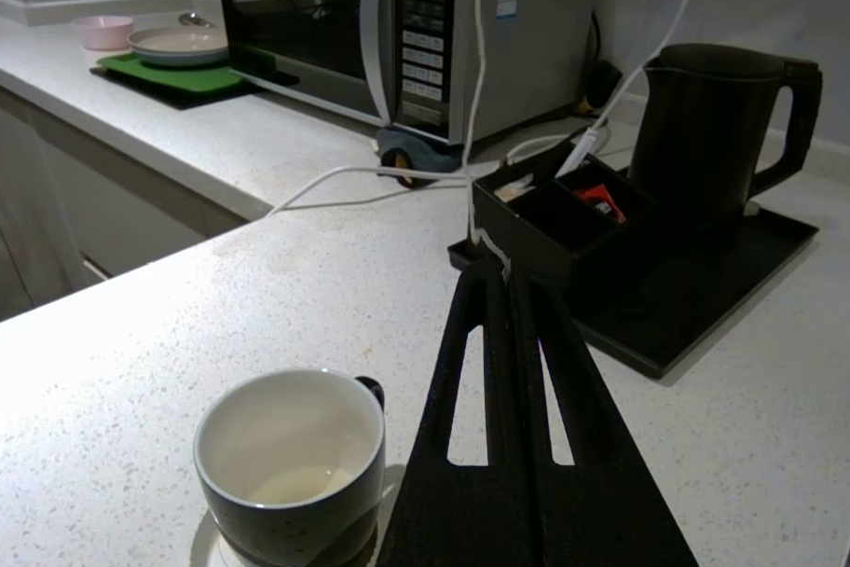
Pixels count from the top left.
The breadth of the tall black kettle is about 0.181 metres.
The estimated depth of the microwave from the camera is 0.794 metres.
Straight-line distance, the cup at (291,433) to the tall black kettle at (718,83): 0.482 metres.
